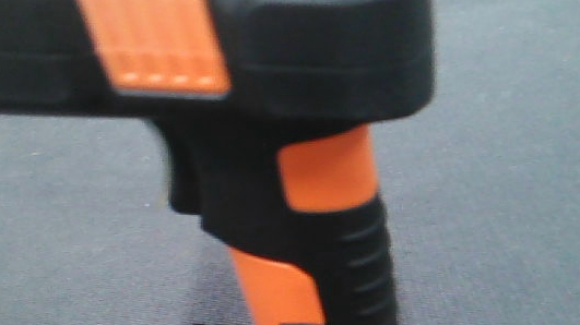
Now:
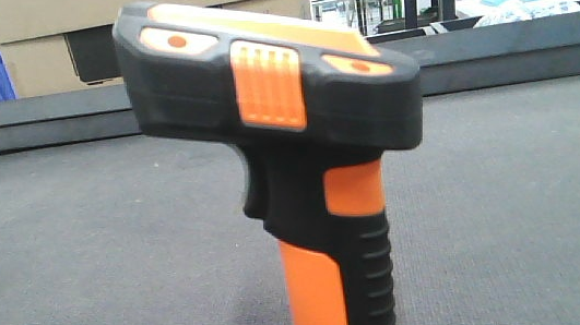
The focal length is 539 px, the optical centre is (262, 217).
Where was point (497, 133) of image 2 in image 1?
hidden
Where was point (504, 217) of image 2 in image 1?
[411, 161]
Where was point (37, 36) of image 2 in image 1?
out of view
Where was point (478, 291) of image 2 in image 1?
hidden
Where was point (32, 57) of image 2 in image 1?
out of view
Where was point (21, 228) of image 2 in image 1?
out of view
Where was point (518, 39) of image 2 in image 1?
out of view
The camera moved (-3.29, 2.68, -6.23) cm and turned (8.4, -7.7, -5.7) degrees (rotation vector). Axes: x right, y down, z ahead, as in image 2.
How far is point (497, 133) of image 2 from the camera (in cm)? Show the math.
Same point in image 1: hidden, so can't triangulate
Estimated depth ≈ 56.2 cm
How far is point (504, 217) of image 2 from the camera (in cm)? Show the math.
Same point in image 1: (411, 161)
Lens distortion: small
Without the rotation = (411, 161) rotated by (-8.4, 7.7, 5.7) degrees = (493, 259)
Parallax in y = 259 - 217 = 42 px
Pixels from centre = 259 - 217 = 42 px
Depth = (focal length * move down - pixels from centre * move ahead) / parallax = (539 * 2.68 - 42 * (-6.23)) / 42 = (1444.52 - (-261.66)) / 42 = 1706.18 / 42 = 40.6 cm
